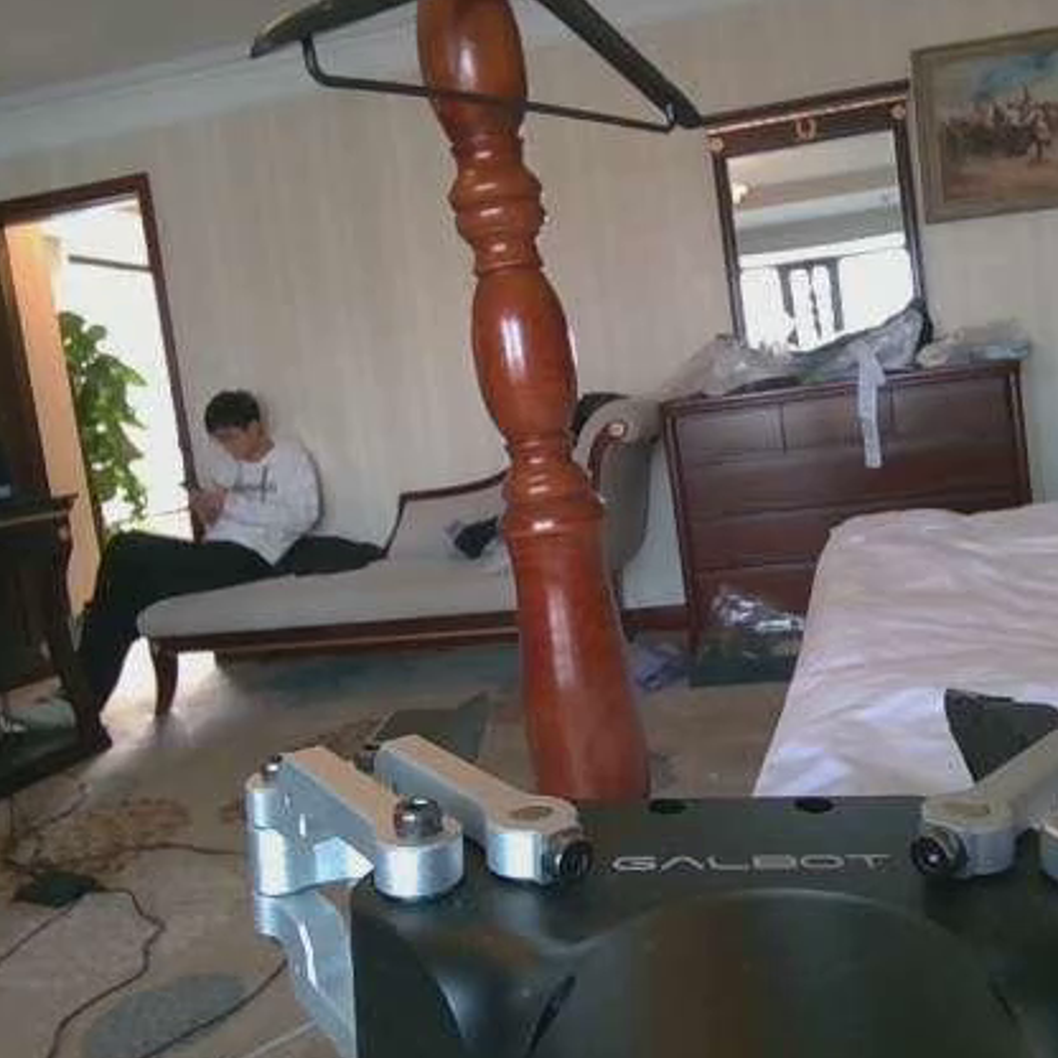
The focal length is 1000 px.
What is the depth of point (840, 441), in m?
3.294
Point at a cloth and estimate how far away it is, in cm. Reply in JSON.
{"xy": [273, 499], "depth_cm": 399.6}
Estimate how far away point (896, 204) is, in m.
3.609
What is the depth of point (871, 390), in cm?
320.1
